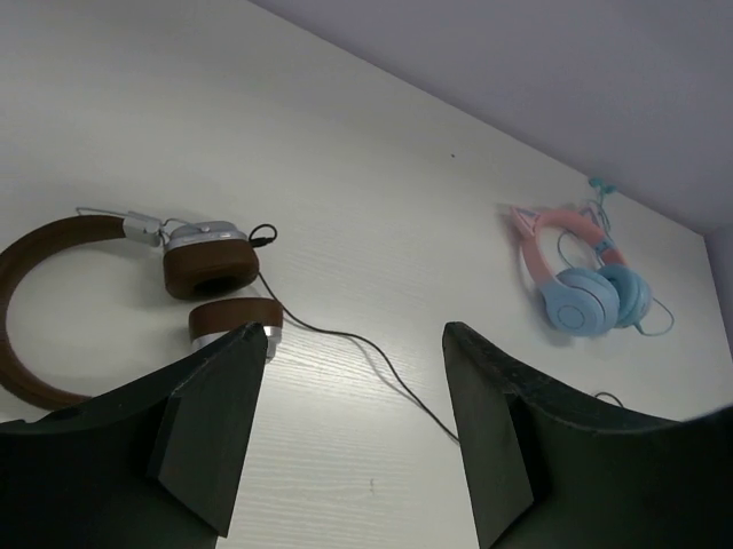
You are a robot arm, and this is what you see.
> How far are the tips of the gripper jaws from the headphones at x=209, y=269?
about 22.0 cm
